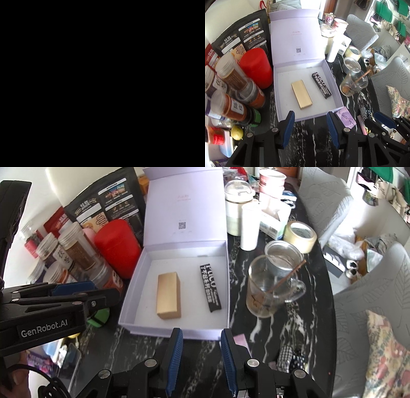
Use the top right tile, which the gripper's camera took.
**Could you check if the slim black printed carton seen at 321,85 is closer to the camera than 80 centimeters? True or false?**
True.

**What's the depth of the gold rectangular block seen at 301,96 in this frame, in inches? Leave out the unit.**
11.7

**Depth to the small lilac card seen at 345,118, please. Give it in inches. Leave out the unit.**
11.4

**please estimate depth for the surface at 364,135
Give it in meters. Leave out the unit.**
0.060

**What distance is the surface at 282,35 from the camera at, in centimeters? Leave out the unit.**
32.2

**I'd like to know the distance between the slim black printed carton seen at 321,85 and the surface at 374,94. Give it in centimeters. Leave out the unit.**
32.0

